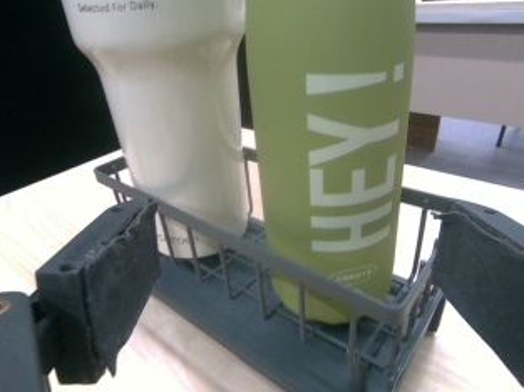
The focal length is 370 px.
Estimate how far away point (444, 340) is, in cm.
23.8
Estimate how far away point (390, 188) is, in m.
0.161
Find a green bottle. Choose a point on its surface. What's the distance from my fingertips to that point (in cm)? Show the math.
Where the fingertips would meet: at (291, 212), depth ≈ 11.2 cm
Green bottle: at (330, 41), depth ≈ 12.6 cm
Forward = object depth - fingertip depth = 12.6 - 11.2 = 1.4 cm
Right of the fingertips ≈ 1.5 cm
Down from the fingertips ≈ -5.8 cm
Total distance = √(forward² + right² + down²) = √(1.4² + 1.5² + (-5.8)²) = 6.2 cm
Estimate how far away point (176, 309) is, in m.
0.272
